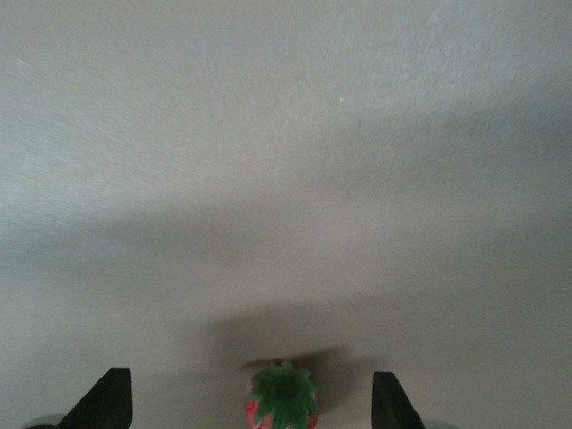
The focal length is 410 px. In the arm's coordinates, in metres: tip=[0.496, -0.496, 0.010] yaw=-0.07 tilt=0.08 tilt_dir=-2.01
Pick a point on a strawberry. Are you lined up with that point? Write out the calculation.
Strawberry: at (280, 404)
Spot straight below the gripper: (252, 395)
Error right in the image ≈ 0.011 m
Error up in the image ≈ 0.000 m
Image right, in the arm's axes = (cos(yaw), sin(yaw)) = (cos(-0.07), sin(-0.07)) = (0.998, -0.070)
Image up, in the arm's axes = (-sin(yaw), cos(yaw)) = (0.070, 0.998)
Move = error right · image right + error up · image up = 0.011 · (0.998, -0.070) + 0.000 · (0.070, 0.998) = (0.011, -0.001) m
Target = tip + move = (0.496, -0.496) + (0.011, -0.001) = (0.507, -0.497) m
Length of the move = √(0.011² + (-0.001)²) = 0.011 m
Lined up (within 0.02 m)? 0.011 < 0.02, so yes
